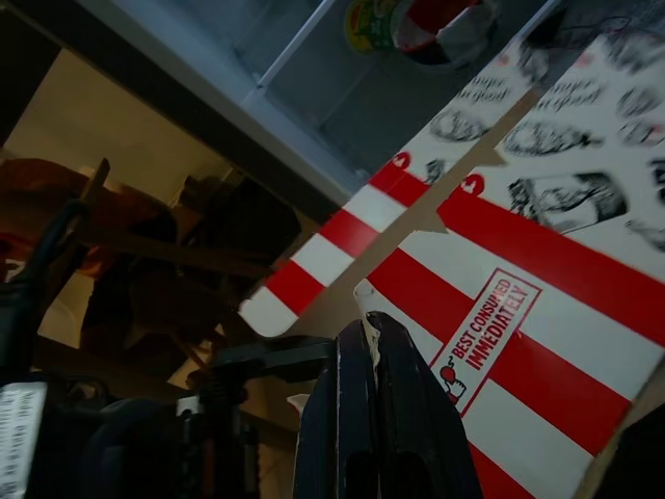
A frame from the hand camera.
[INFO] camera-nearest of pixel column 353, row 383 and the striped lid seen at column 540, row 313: Pixel column 353, row 383
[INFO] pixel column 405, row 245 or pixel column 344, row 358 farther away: Pixel column 405, row 245
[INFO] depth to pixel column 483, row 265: 13.5 centimetres
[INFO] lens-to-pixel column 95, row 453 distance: 13.4 centimetres
